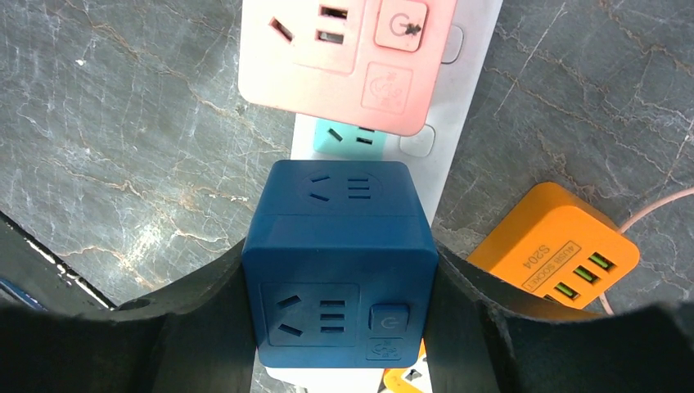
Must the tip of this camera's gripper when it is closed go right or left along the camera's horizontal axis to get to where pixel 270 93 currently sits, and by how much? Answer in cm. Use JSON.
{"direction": "left", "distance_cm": 2.1}

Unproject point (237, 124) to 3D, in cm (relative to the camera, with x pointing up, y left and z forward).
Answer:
(4.4, 6.4, 21.2)

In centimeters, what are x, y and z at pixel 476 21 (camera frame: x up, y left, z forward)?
(6.8, -5.1, 13.5)

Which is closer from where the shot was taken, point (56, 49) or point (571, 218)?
point (571, 218)

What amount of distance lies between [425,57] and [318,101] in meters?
0.033

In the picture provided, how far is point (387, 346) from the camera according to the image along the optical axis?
4.83 inches

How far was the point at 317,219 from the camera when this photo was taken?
0.114 m

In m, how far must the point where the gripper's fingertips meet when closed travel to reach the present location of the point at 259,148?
0.095

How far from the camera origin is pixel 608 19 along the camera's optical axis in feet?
0.513

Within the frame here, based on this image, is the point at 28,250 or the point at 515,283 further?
the point at 28,250

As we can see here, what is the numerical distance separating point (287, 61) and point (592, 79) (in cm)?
14.9

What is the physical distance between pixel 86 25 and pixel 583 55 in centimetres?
27.1

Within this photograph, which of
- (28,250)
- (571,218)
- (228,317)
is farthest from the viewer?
(28,250)

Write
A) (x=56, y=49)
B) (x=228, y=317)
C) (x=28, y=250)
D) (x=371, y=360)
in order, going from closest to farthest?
(x=228, y=317), (x=371, y=360), (x=56, y=49), (x=28, y=250)

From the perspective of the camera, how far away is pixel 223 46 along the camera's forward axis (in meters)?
0.196

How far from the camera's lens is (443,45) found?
0.318ft

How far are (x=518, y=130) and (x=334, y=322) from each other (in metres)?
0.136

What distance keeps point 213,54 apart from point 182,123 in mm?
48

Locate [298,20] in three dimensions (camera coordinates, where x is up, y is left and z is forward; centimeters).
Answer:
(5.0, 1.3, 10.0)

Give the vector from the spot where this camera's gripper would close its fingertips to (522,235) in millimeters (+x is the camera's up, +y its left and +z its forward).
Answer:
(-2, -88, 22)

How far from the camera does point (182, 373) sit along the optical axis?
0.228ft

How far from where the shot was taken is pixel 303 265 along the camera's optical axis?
10.6cm

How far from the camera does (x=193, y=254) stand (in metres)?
0.258

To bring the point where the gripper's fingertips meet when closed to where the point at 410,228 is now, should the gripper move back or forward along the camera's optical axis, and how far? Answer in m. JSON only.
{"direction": "back", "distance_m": 0.038}

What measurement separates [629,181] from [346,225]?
0.530 ft

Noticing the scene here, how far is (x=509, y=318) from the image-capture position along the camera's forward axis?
0.209 feet

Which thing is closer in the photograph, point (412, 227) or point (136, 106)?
point (412, 227)
